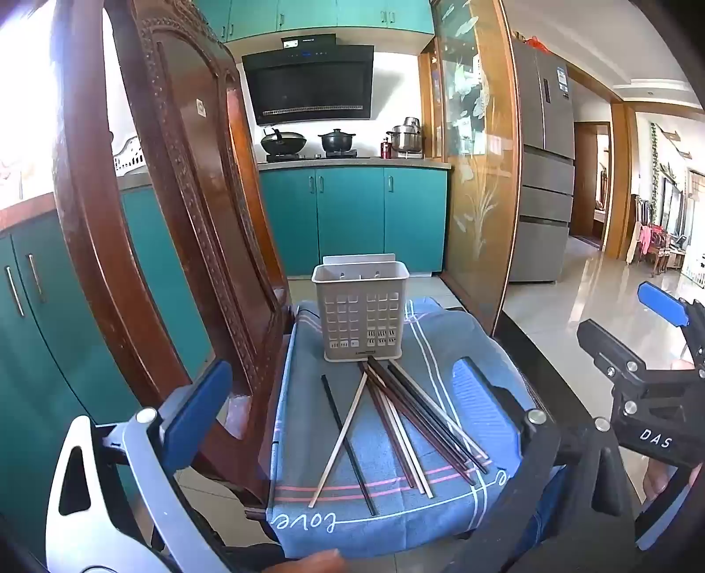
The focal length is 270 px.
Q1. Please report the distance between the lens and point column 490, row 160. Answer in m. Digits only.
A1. 1.078

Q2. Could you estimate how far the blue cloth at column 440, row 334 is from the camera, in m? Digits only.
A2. 0.486

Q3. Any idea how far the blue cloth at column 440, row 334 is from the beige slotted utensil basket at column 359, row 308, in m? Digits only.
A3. 0.187

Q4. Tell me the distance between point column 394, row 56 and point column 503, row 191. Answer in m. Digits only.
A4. 1.660

